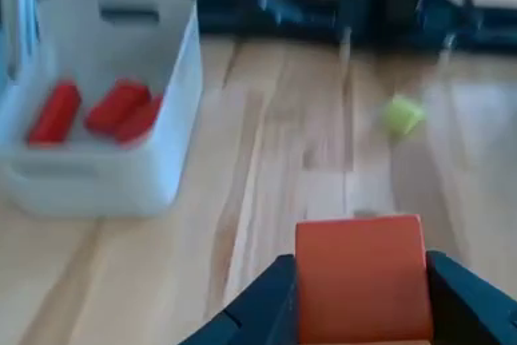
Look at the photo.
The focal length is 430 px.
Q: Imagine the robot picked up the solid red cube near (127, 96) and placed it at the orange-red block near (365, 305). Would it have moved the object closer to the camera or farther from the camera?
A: Closer
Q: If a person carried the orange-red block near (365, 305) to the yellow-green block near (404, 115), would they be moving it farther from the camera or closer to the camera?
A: Farther
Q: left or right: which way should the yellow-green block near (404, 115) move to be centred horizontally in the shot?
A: Left
